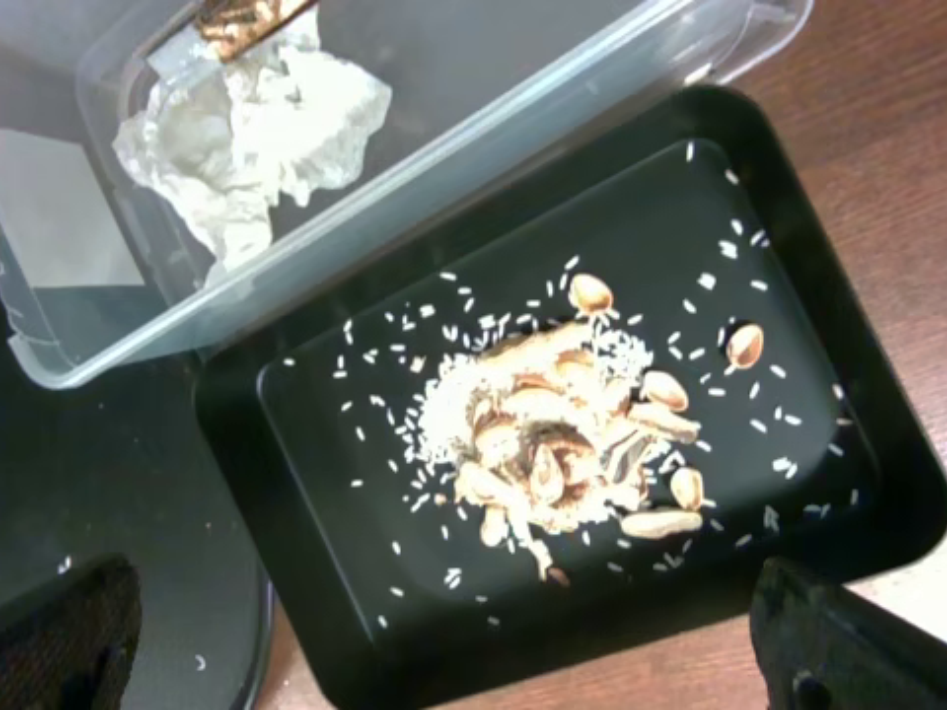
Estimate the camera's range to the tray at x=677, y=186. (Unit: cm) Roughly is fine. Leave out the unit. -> 27
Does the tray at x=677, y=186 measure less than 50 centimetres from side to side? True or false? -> True.
